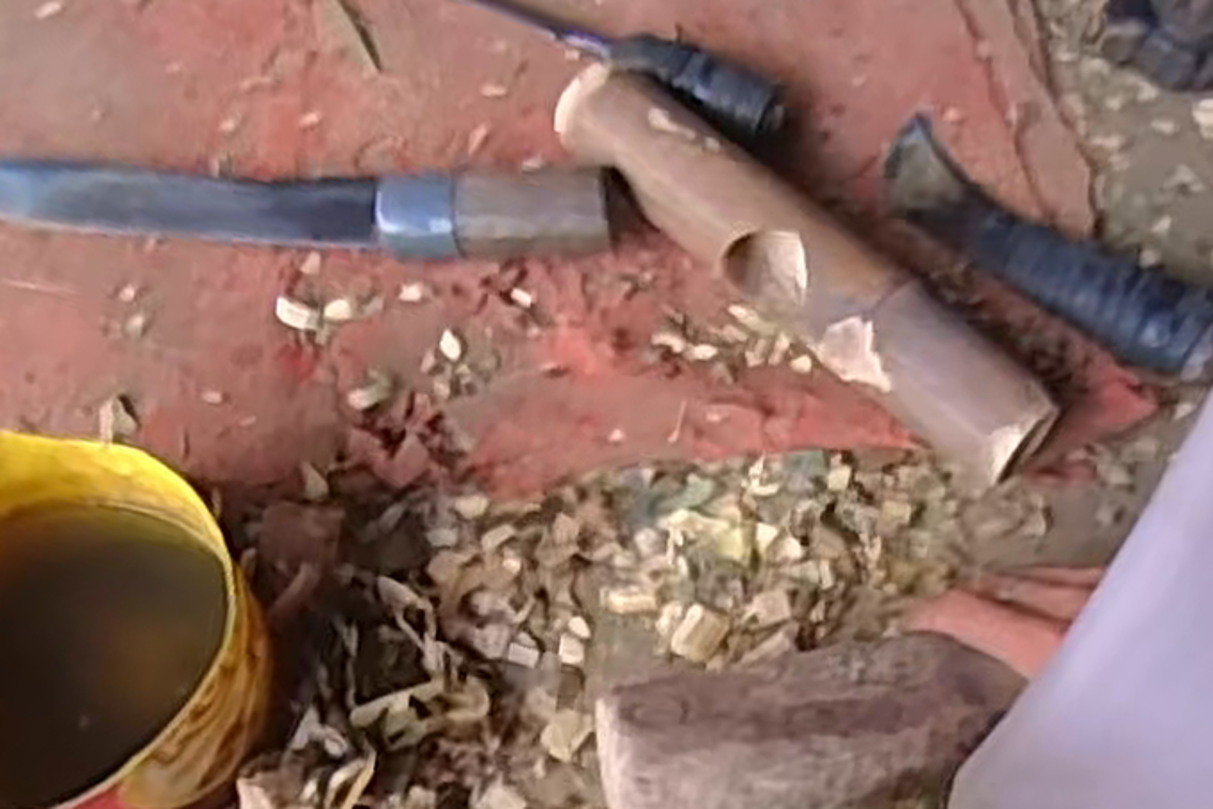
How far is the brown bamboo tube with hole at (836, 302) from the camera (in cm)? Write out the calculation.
Edges: (568, 84), (1029, 447)
True span ≈ 27.8 cm
Apparent span = sqrt((1029 - 568)^2 + (447 - 84)^2) = 587 px
Focal length ≈ 1370 px
Distance from the camera = focal length * true span / apparent span = 1370 * 27.8 / 587 = 64.9 cm
